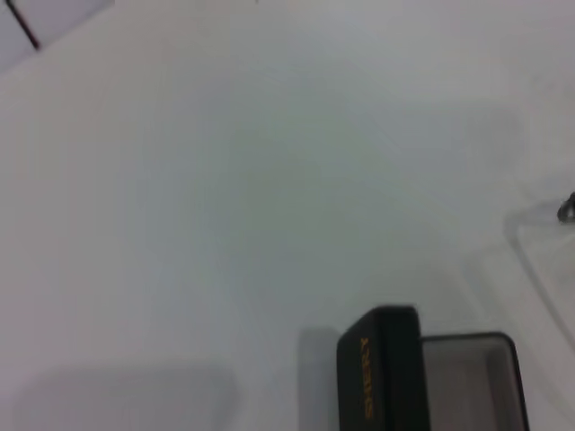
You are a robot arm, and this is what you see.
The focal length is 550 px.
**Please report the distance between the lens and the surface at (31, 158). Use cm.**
32.8 cm.

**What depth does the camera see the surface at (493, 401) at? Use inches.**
10.4 in.

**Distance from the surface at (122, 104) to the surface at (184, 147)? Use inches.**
2.0 in.

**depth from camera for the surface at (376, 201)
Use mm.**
308 mm.

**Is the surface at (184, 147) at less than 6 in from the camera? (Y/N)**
N.

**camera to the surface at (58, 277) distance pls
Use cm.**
29.7 cm.

